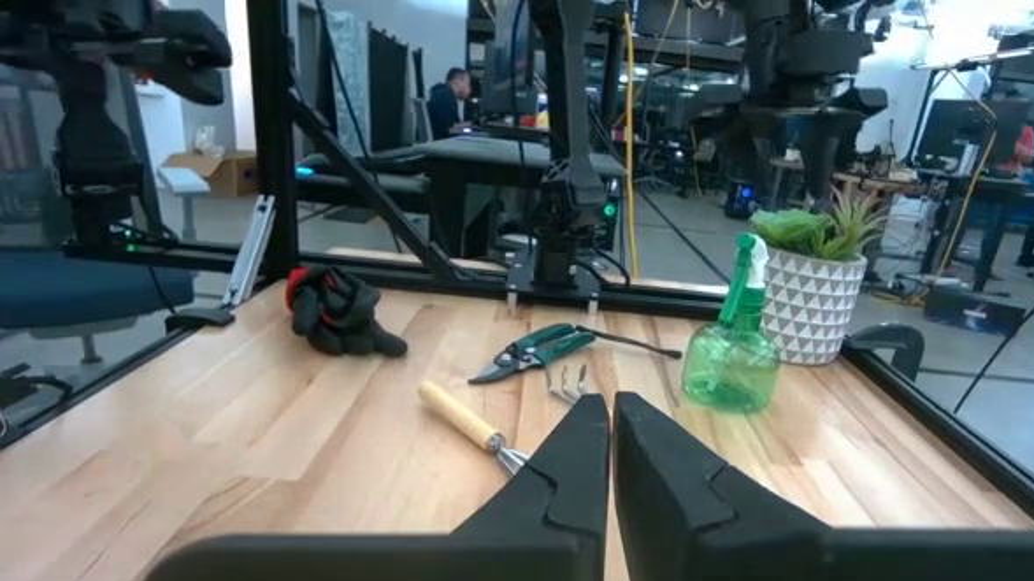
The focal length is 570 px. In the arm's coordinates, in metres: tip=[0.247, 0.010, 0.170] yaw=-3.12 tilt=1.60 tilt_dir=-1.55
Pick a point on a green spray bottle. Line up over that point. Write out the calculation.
Green spray bottle: at (731, 367)
Where the gripper would land: below the picture
Error right in the picture ≈ 0.161 m
Error up in the picture ≈ 0.369 m
Picture right, in the arm's axes = (cos(yaw), sin(yaw)) = (cos(-3.12), sin(-3.12)) = (-1.000, -0.022)
Picture up, in the arm's axes = (-sin(yaw), cos(yaw)) = (0.022, -1.000)
Move = error right × picture right + error up × picture up = 0.161 × (-1.000, -0.022) + 0.369 × (0.022, -1.000) = (-0.153, -0.373) m
Target = tip + move = (0.247, 0.010) + (-0.153, -0.373) = (0.094, -0.363) m
Length of the move = √((-0.153)² + (-0.373)²) = 0.403 m
Lined up to begin with (within 0.02 m)? 0.403 ≥ 0.02, so no
